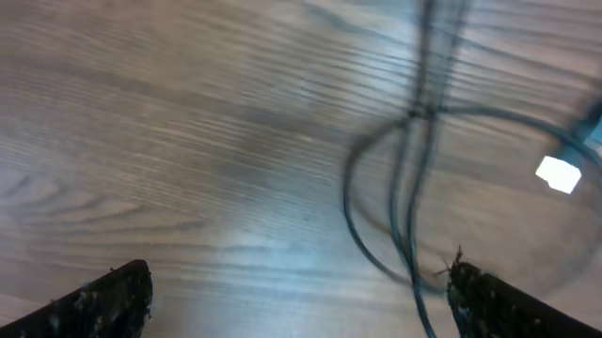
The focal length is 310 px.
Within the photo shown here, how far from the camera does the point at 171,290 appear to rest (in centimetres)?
25.0

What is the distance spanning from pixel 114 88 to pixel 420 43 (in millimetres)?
200

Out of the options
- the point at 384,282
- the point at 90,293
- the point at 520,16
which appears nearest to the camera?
the point at 90,293

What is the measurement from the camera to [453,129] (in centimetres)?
19.1

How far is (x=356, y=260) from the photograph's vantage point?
0.23 m

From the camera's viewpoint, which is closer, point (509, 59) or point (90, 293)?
point (90, 293)

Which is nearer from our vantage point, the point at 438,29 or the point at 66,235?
the point at 438,29

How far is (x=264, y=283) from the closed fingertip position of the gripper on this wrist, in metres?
0.16

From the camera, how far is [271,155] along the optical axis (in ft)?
0.68

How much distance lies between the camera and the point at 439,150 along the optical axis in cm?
19.5

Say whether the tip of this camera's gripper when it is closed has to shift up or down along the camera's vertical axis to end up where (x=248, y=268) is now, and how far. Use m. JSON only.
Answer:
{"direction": "down", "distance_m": 0.043}

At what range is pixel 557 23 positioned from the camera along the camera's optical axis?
169mm

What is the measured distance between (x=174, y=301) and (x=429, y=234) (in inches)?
8.27

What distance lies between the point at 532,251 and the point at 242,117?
8.60 inches

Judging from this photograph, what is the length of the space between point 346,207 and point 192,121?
0.12 m

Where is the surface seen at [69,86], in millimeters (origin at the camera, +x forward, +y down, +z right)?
(209, -57, -161)

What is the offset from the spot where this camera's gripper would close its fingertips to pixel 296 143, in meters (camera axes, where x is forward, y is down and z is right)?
(0.108, -0.051, -0.002)

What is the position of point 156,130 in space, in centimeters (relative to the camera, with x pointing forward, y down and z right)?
(21.2, -2.7, -10.1)

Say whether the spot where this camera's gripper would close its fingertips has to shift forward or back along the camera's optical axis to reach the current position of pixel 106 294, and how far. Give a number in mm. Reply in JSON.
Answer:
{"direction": "back", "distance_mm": 22}

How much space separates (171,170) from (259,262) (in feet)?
0.31

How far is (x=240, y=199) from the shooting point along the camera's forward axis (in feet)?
0.72

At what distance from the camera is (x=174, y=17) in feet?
0.62

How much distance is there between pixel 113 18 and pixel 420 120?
0.675 feet

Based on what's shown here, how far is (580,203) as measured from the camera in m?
0.20

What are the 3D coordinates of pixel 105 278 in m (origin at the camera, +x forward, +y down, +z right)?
(0.076, 0.027, -0.049)

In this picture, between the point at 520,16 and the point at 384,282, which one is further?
the point at 384,282

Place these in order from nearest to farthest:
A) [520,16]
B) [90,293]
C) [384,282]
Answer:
1. [90,293]
2. [520,16]
3. [384,282]
